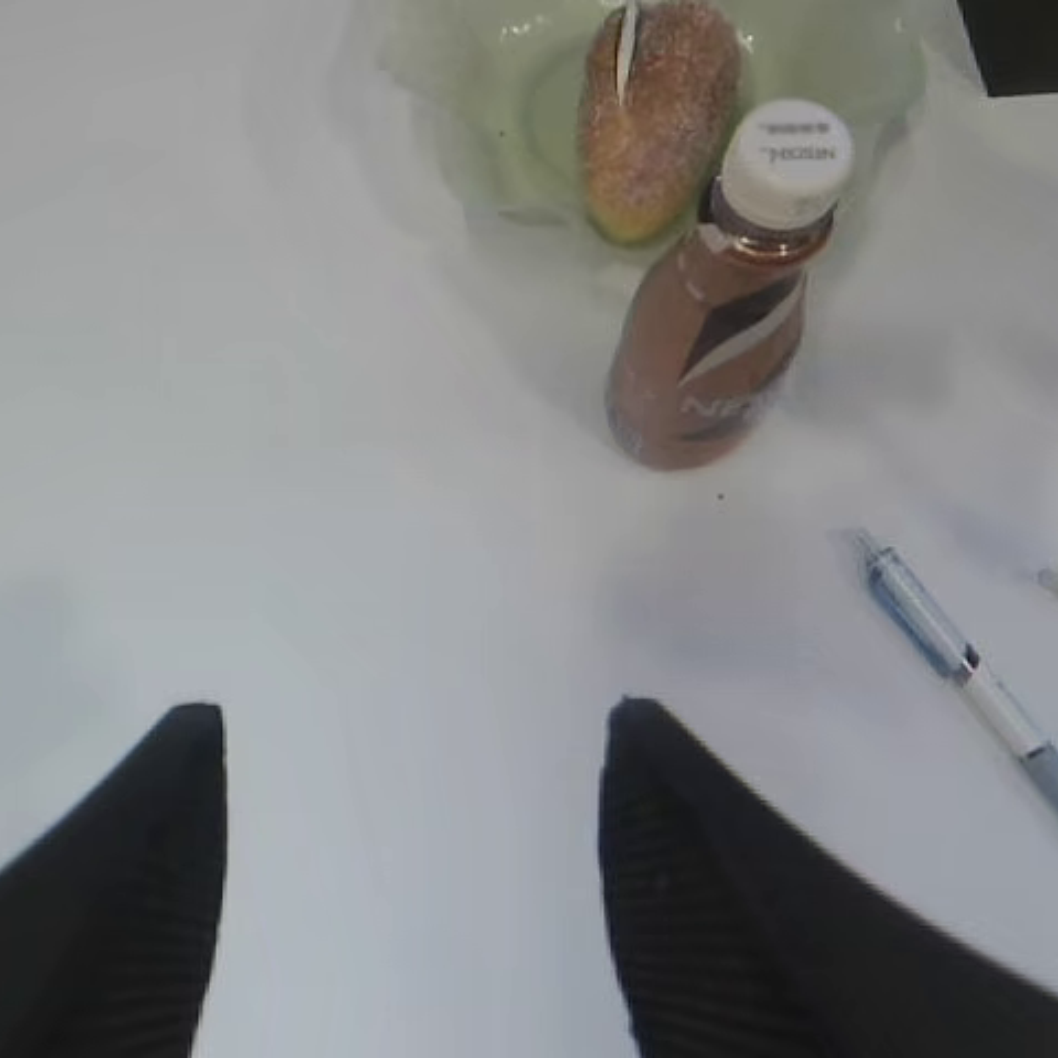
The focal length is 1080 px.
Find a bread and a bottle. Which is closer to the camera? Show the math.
Bread: pixel (646, 148), depth ≈ 42.5 cm
Bottle: pixel (710, 336), depth ≈ 33.8 cm
Depths: 33.8 < 42.5
Closer to the camera: bottle
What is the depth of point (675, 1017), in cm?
9.5
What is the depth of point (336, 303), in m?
0.463
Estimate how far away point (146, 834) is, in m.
0.088
